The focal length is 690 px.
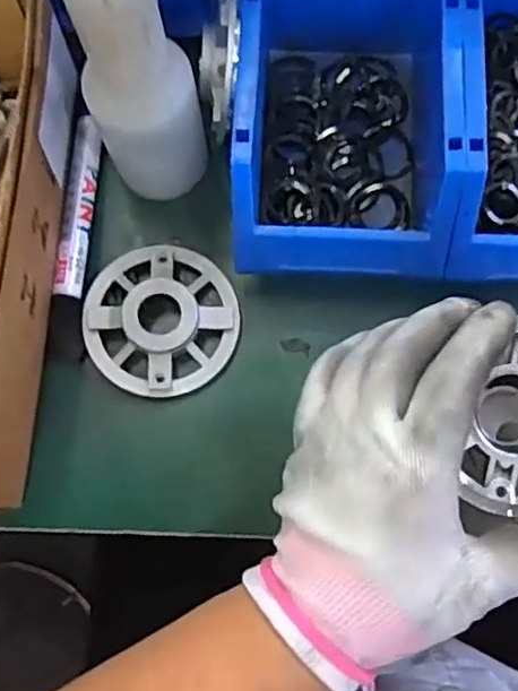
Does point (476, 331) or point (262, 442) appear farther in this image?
point (262, 442)

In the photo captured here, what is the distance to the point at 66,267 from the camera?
36.7 cm

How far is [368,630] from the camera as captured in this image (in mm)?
240

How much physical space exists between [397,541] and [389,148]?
23.3 centimetres

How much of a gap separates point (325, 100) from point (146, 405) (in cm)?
19.8

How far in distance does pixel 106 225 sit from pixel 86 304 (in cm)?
5.0

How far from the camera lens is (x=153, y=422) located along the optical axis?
0.356 meters

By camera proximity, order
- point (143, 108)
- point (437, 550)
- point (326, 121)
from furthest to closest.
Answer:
point (326, 121) → point (143, 108) → point (437, 550)

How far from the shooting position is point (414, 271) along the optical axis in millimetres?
341

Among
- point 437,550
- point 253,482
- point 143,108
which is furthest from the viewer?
point 253,482

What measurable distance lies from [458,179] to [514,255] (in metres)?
0.053

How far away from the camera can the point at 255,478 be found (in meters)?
0.346

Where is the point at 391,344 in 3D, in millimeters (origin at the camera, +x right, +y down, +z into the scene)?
(50, 0, 258)

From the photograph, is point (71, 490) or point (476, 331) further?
point (71, 490)

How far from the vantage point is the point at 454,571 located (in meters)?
0.240

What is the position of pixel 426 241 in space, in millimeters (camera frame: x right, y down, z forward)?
(81, -50, 330)

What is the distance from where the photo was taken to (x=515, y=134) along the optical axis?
36.1 centimetres

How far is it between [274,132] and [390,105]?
0.223ft

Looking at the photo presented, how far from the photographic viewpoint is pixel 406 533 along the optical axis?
23.5 cm

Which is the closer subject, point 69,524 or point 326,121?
point 69,524

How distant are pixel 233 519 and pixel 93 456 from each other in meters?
0.079

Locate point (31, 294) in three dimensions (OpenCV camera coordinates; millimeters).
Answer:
(-106, -24, 325)

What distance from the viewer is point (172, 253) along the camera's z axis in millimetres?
368
